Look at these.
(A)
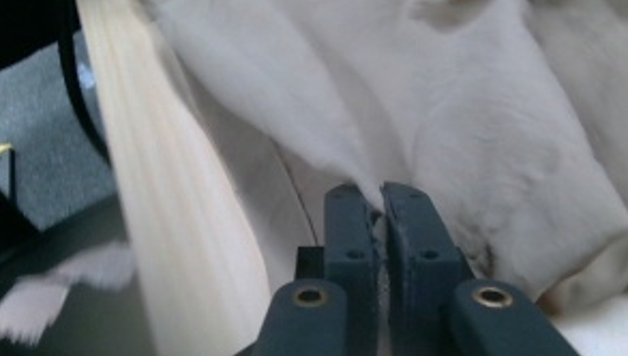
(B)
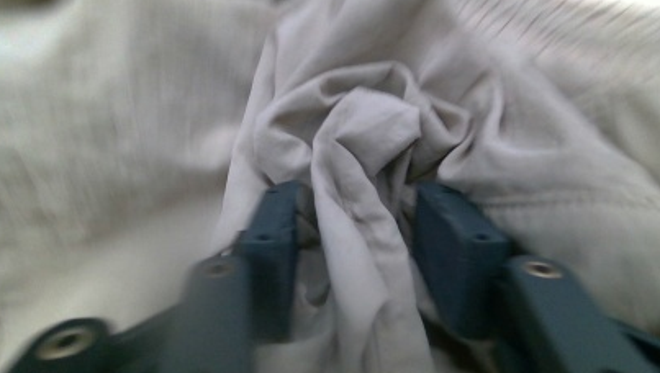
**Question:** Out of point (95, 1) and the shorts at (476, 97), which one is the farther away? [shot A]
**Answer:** Point (95, 1).

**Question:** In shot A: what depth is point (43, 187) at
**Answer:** 120.1cm.

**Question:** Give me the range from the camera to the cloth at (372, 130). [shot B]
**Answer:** 9.4cm.

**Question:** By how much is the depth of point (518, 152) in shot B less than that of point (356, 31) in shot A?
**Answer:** 12.3cm.

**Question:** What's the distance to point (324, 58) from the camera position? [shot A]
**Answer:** 20.6cm.

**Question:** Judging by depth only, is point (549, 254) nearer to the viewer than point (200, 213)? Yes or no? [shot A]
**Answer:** Yes.

